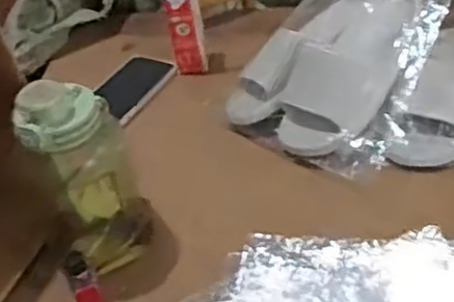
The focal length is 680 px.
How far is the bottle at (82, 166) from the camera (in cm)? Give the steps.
Opposite edges: (39, 78), (136, 258)
Actual span ≈ 20.8 cm
Span in pixels = √((136 - 39)² + (258 - 78)²) = 204 px
Distance = focal length · actual span / span in pixels = 680 · 20.8 / 204 = 69.3 cm
